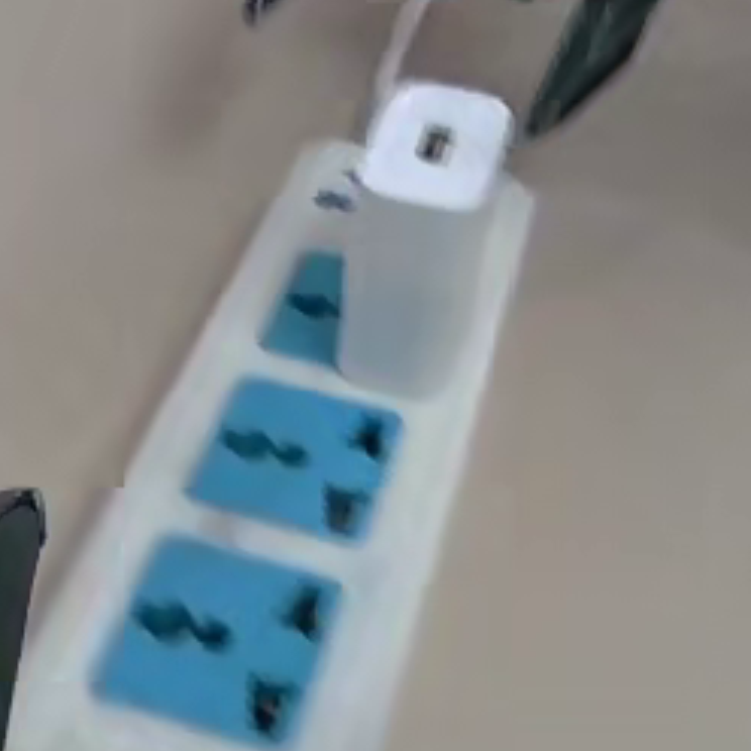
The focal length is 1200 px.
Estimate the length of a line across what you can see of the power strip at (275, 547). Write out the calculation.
Real size ≈ 5.7 cm
Opposite edges: (115, 500), (426, 591)
Size in the image = sqrt((426 - 115)^2 + (591 - 500)^2) = 324 px
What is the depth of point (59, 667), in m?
0.188
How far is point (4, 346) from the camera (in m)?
0.272
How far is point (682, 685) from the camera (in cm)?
22.4
